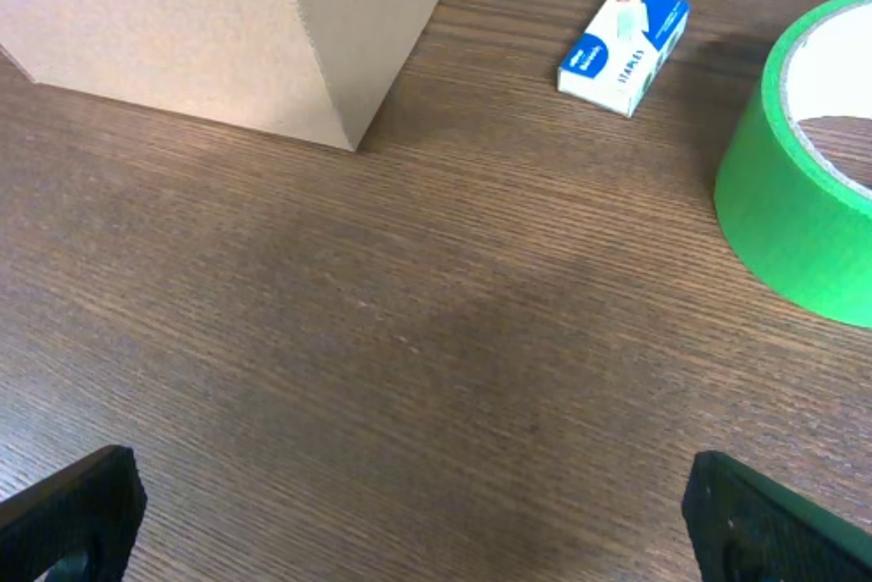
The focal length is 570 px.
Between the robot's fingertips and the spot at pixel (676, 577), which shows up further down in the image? In the image, the spot at pixel (676, 577) appears further down.
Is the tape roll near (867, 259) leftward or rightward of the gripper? Right, no doubt.
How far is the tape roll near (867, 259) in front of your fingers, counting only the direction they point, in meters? Roughly 0.065 m ahead of the tips.
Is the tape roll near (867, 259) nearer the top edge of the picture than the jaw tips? Yes.
